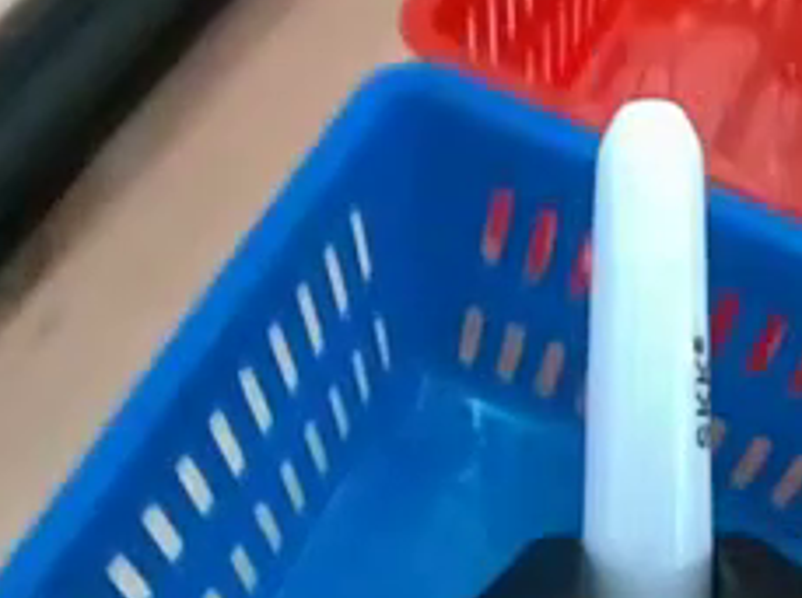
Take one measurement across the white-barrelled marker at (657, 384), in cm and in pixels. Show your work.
Physical span ≈ 1.1 cm
Edge pixels: (586, 384), (709, 384)
Span in the image = 709 - 586 = 123 px
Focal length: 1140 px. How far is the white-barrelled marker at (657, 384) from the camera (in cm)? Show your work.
Distance = focal length × physical span / span in the image = 1140 × 1.1 / 123 = 10.2 cm
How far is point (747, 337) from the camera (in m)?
0.16
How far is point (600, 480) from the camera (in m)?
0.10
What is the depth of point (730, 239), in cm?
15.1
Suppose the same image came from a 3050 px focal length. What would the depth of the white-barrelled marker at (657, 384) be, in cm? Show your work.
Distance = focal length × physical span / span in the image = 3050 × 1.1 / 123 = 27.3 cm
